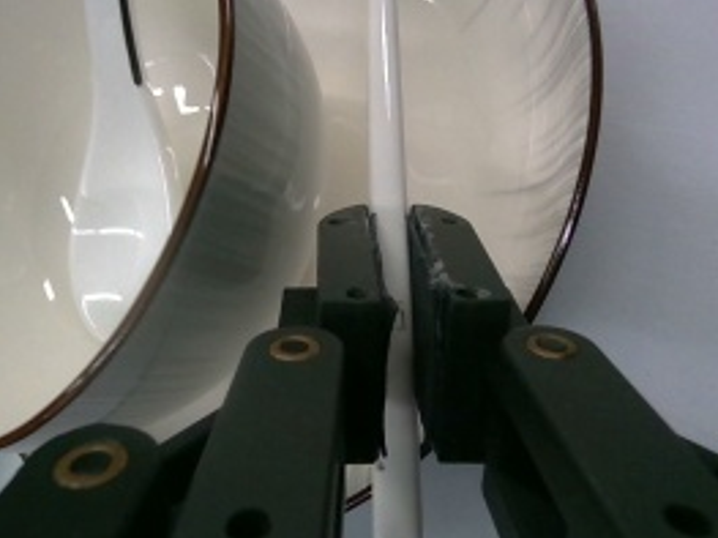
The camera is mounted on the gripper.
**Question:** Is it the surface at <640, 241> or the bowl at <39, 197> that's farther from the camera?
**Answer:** The bowl at <39, 197> is further away.

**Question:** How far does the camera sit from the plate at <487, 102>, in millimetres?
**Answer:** Estimated at 138 millimetres.

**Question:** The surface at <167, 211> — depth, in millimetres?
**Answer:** Looks like 143 millimetres.

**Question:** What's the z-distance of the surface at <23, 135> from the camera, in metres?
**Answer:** I'd say 0.154 metres.

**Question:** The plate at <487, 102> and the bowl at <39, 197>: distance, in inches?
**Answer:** roughly 4.7 inches

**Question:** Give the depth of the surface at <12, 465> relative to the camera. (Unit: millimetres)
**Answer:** 200 millimetres, roughly.

